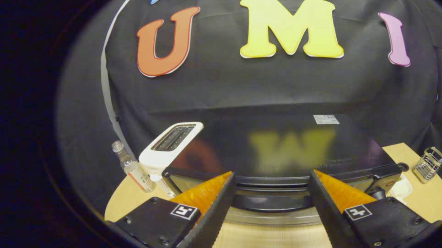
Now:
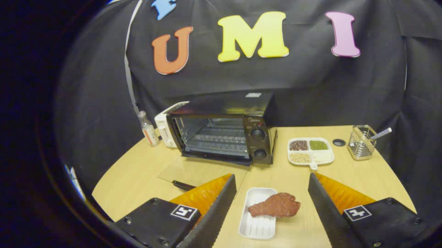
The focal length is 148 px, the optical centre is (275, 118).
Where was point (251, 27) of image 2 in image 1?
[292, 12]
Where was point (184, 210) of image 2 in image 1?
on the gripper
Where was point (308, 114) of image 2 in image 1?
hidden
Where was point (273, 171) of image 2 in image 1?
hidden
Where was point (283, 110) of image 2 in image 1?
hidden
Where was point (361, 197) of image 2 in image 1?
on the gripper
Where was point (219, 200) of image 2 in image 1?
on the gripper
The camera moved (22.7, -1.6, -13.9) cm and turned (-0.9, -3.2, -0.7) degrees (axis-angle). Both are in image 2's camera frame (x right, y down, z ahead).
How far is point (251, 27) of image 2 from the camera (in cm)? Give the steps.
In image 1: (292, 12)
Lens distortion: too large to triangulate
Estimated depth ~ 60.2 cm
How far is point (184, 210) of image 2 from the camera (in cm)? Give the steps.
In image 1: it moves with the camera, so can't triangulate
Estimated depth ~ 5.9 cm
